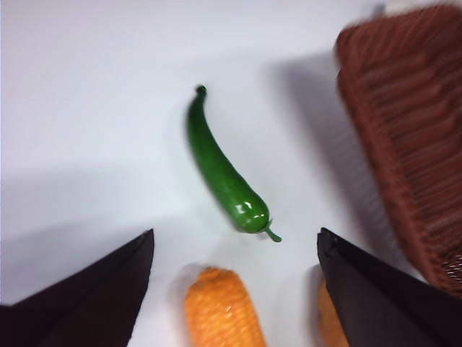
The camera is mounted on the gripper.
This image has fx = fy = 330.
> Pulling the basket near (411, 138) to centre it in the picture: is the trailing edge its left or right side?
right
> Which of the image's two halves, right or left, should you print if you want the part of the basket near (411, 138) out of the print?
left
